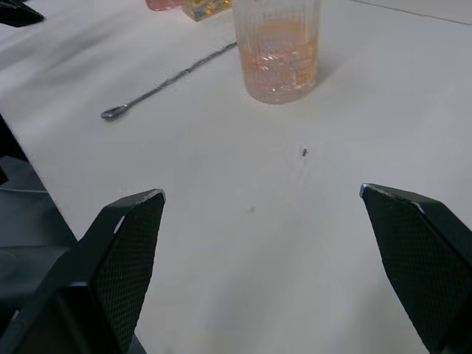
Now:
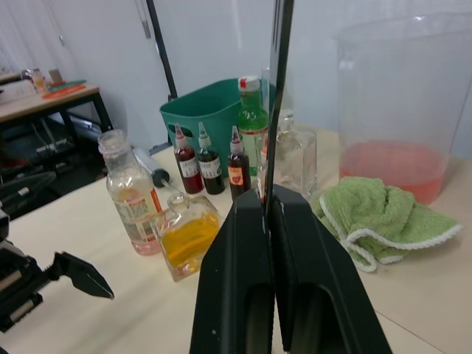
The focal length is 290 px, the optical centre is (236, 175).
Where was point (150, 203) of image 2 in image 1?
out of view
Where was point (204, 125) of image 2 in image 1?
out of view
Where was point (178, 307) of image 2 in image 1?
[200, 34]
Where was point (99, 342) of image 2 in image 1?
[127, 62]
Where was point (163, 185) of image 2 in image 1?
out of view
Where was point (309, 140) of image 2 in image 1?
out of view
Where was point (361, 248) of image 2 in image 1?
out of view
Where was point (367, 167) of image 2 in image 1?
out of view
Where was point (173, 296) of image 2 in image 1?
[194, 29]
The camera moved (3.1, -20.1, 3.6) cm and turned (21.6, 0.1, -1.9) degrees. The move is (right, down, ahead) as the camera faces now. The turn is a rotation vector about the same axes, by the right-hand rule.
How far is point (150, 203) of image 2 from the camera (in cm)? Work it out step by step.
In image 1: out of view, so can't triangulate
Estimated depth ≈ 41.4 cm
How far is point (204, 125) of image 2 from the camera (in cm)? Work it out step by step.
In image 1: out of view, so can't triangulate
Estimated depth ≈ 53.1 cm
